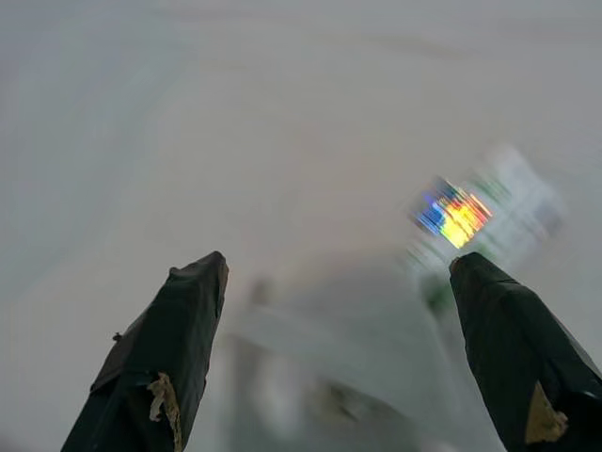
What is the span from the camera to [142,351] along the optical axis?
66mm

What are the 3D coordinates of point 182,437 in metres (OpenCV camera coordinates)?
(-0.023, 0.041, 0.072)

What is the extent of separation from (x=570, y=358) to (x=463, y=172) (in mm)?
126

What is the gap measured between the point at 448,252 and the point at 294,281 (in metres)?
0.07

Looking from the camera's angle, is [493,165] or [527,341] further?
[493,165]

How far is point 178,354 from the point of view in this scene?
67mm

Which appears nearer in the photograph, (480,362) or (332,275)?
(480,362)

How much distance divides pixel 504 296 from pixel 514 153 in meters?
0.12

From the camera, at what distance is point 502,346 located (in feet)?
0.25

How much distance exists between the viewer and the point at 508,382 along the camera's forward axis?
73 millimetres

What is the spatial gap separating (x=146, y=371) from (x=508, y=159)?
17.5cm

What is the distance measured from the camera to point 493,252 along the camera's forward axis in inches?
6.19

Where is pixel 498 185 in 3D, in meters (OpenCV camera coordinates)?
(0.088, -0.016, 0.171)

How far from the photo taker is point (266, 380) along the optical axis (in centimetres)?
15.2

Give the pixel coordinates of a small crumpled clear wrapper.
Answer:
(458, 212)

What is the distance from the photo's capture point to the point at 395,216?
0.17m

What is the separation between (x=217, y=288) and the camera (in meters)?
0.10
